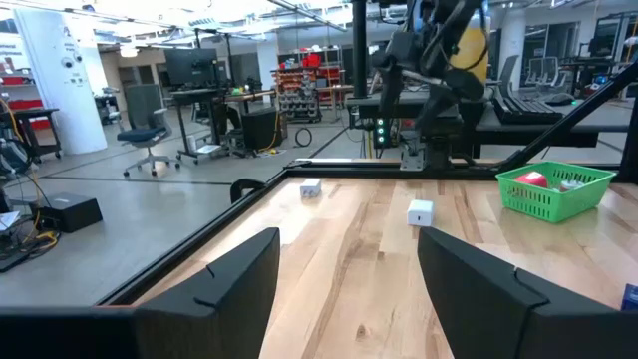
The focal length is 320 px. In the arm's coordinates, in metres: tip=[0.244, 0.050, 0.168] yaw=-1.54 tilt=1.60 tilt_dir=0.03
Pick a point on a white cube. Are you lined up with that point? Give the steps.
White cube: pixel (422, 207)
Going straight down, the gripper lands: below the image
Gap right in the image ≈ 0.137 m
Gap up in the image ≈ 0.385 m
Image right, in the arm's axes = (cos(yaw), sin(yaw)) = (cos(-1.54), sin(-1.54)) = (0.031, -1.000)
Image up, in the arm's axes = (-sin(yaw), cos(yaw)) = (1.000, 0.031)
Move = gap right * image right + gap up * image up = 0.137 * (0.031, -1.000) + 0.385 * (1.000, 0.031) = (0.389, -0.125) m
Target = tip + move = (0.244, 0.050) + (0.389, -0.125) = (0.633, -0.075) m
Distance to move = sqrt(0.389^2 + (-0.125)^2) = 0.409 m
Lined up (within 0.02 m)? 0.409 >= 0.02, so no
